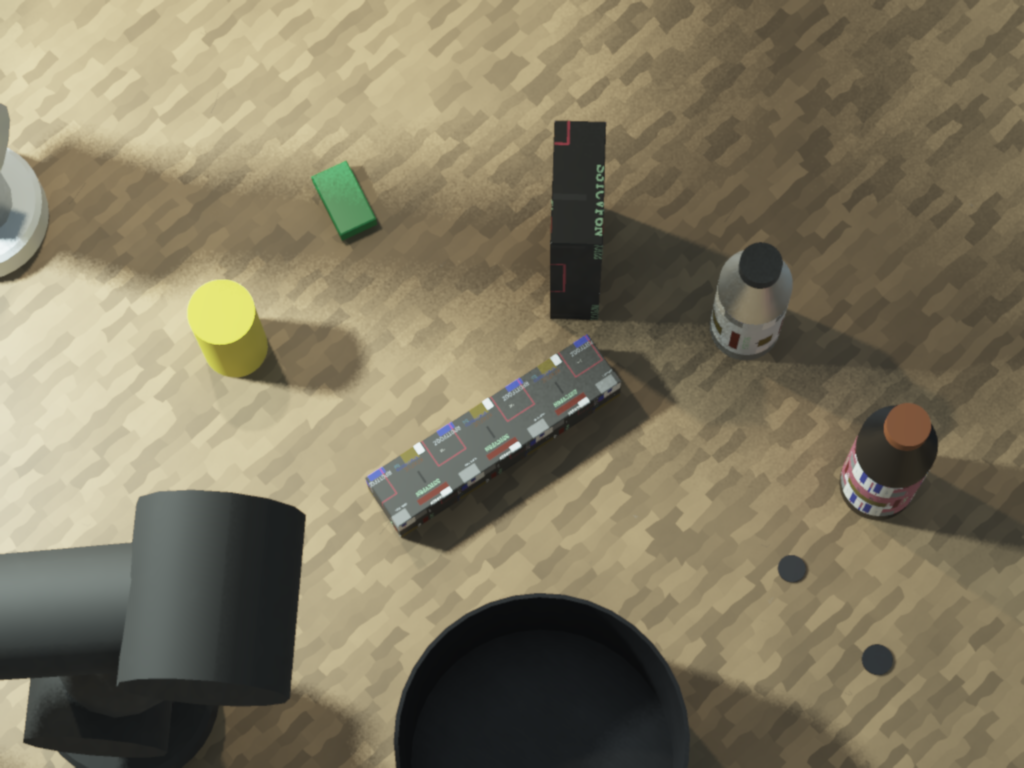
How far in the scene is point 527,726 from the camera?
71.63 inches

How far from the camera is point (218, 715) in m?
1.83

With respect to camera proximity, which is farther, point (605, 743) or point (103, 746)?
point (605, 743)

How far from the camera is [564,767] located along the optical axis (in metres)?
1.81

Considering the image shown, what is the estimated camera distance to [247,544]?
1.40 metres

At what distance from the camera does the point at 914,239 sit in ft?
6.29

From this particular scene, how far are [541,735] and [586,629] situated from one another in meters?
0.08

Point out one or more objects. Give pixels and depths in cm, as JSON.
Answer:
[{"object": "box", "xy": [577, 219], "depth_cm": 173.9}, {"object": "cylinder", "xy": [227, 328], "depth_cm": 181.4}]

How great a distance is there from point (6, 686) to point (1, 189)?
0.36m

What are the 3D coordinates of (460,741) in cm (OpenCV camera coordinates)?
(-3.7, 25.7, 181.7)

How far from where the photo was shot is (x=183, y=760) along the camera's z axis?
1.80 m

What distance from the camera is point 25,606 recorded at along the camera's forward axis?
1432mm

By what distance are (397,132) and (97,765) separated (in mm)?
531

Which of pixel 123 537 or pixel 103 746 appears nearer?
pixel 103 746

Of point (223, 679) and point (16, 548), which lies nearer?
point (223, 679)

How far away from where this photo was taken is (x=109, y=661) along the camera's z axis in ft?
4.68

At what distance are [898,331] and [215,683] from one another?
71.9cm

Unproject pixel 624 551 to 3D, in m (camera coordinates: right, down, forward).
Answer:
(0.083, 0.123, 1.857)
